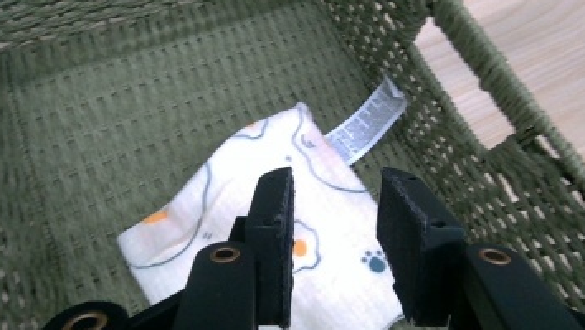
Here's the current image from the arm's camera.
Q1. How much depth separates the cloth located at (195,216) from pixel (344,14)? Reply in plain English.
A1. In this image, pixel (344,14) is behind the cloth located at (195,216) by roughly 0.067 m.

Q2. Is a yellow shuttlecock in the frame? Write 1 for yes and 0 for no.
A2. 0

Q3. quick check: pixel (247,99) or pixel (354,304) closer to cam? Reply in plain English.
A3. From the camera's viewpoint, the closer of pixel (247,99) and pixel (354,304) is pixel (354,304).

Q4. Need depth of pixel (367,20) from the camera. Reply in plain English.
A4. Pixel (367,20) is at a depth of 0.257 m.

